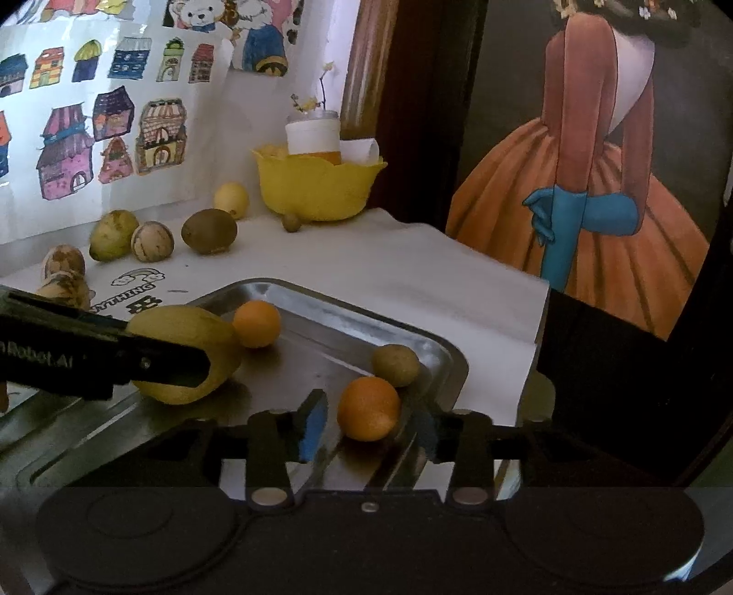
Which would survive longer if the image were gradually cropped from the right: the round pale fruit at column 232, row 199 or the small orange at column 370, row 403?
the round pale fruit
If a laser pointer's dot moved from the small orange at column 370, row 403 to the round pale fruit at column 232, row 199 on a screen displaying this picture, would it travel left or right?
left
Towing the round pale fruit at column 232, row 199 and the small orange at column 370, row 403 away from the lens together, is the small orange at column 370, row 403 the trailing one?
yes
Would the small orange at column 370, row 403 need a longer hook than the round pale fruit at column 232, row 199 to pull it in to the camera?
no
